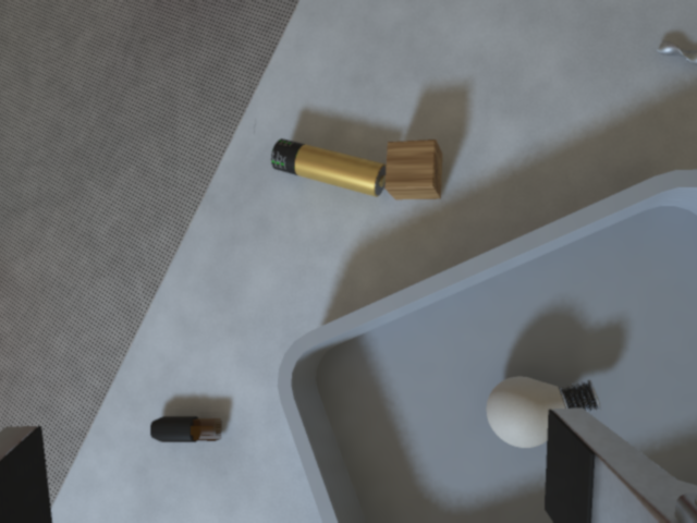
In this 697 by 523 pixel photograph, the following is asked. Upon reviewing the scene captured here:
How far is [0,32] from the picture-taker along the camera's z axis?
1.687 m

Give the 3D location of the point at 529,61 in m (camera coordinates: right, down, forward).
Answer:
(0.095, -0.105, 0.291)

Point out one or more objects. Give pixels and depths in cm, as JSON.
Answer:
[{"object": "plug", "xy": [185, 429], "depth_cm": 31.2}, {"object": "cube", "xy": [414, 169], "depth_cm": 27.7}, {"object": "tray", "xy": [561, 313], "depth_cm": 26.8}, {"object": "battery", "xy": [329, 167], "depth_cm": 29.9}, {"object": "bulb", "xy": [529, 406], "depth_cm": 23.8}]

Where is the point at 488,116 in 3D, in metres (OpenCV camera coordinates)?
(0.074, -0.077, 0.294)

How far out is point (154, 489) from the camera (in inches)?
12.82

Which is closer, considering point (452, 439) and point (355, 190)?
point (452, 439)

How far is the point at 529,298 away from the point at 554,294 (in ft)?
0.038

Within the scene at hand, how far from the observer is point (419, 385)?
283 mm

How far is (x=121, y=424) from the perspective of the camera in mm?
339

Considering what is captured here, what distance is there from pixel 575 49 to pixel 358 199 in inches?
5.32

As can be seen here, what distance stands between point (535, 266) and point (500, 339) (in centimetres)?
4.0

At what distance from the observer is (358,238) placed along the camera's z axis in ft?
1.008

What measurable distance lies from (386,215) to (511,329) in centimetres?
8.9

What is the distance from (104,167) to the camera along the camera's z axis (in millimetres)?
1489

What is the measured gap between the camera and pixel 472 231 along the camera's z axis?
289 millimetres

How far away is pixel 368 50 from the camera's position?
0.321m
